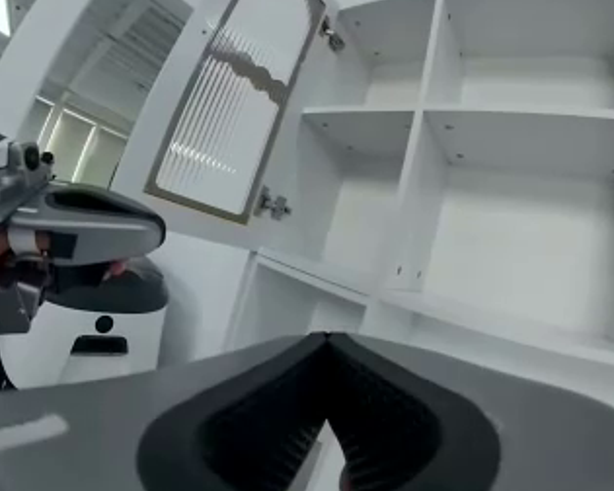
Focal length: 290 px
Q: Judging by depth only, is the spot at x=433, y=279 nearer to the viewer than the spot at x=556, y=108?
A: No
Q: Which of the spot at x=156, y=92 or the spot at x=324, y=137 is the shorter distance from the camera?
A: spot at x=156, y=92
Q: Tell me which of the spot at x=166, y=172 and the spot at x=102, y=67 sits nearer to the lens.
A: spot at x=166, y=172
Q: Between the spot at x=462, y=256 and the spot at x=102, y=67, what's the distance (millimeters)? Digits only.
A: 3635
